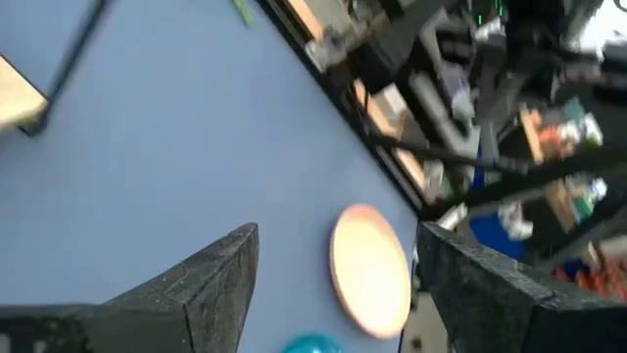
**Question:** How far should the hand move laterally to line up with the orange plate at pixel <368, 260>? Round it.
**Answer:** 0.07 metres right

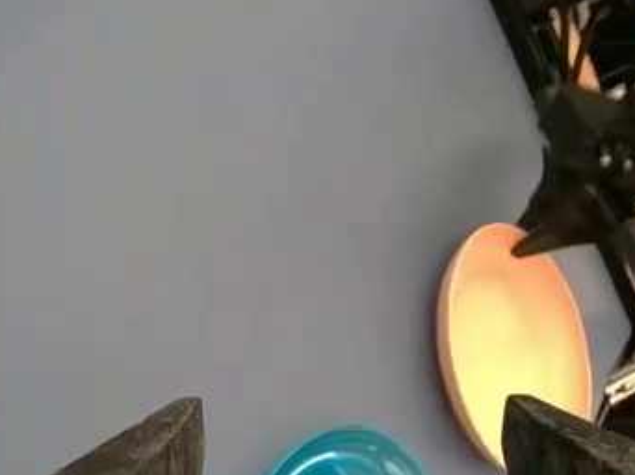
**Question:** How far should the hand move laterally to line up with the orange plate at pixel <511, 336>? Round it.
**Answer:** 0.15 metres right

